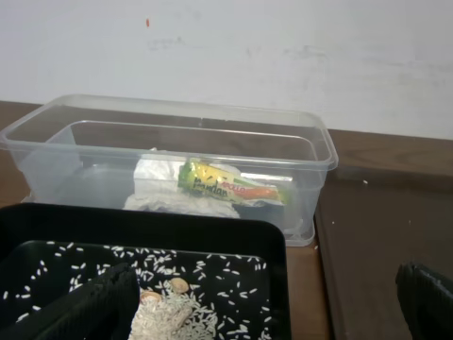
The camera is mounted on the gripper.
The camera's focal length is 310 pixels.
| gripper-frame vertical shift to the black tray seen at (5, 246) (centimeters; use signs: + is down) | 11.5 |
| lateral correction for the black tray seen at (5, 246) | left |
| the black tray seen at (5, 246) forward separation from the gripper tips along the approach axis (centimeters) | 15.1 |
